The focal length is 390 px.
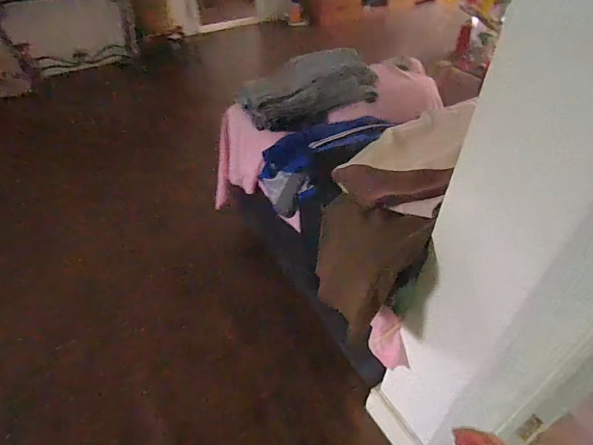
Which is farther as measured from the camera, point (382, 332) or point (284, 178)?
point (284, 178)

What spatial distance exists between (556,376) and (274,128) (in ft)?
3.718

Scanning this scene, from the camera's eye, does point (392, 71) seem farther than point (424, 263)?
Yes

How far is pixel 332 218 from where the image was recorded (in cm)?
96.9

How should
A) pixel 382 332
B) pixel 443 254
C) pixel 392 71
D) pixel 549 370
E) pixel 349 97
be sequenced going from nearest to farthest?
1. pixel 549 370
2. pixel 443 254
3. pixel 382 332
4. pixel 349 97
5. pixel 392 71

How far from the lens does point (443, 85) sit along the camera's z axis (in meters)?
2.065

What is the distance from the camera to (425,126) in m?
1.040

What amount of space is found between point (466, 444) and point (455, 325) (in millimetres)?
371

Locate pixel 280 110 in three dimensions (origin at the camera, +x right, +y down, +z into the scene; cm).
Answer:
(-5.8, -41.6, 143.2)

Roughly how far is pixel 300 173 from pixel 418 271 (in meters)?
0.504

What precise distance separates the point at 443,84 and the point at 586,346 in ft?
5.822

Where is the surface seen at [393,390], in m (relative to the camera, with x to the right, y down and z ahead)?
(0.278, 0.482, 1.156)

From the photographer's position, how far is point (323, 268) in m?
1.006

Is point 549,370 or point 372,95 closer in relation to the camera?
point 549,370

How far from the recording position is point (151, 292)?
107.8 centimetres

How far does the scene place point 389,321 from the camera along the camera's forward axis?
103.4cm

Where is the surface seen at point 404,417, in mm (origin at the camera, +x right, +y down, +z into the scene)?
(307, 550, 1145)

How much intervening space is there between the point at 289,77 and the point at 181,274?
2.551 ft

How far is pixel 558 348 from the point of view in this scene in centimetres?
62.4

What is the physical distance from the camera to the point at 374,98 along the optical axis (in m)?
1.455

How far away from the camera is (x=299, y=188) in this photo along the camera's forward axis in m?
1.216

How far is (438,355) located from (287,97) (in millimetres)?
977

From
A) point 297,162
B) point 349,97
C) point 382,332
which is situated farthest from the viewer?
point 349,97
